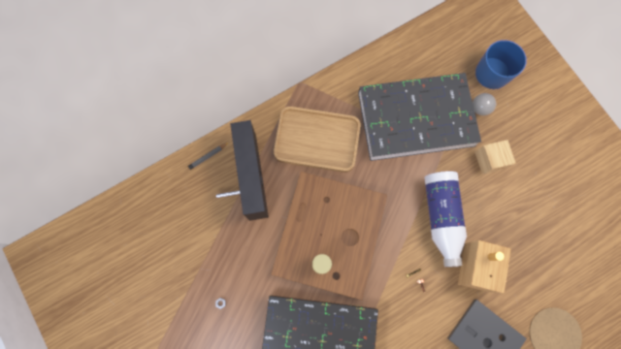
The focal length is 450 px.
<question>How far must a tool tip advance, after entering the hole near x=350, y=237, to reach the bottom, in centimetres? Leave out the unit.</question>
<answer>1</answer>
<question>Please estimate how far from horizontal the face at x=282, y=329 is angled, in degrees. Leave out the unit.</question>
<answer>0</answer>
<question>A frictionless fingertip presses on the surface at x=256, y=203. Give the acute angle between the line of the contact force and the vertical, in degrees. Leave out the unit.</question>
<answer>0</answer>
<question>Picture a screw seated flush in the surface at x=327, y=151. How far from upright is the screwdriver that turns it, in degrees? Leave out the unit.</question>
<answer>0</answer>
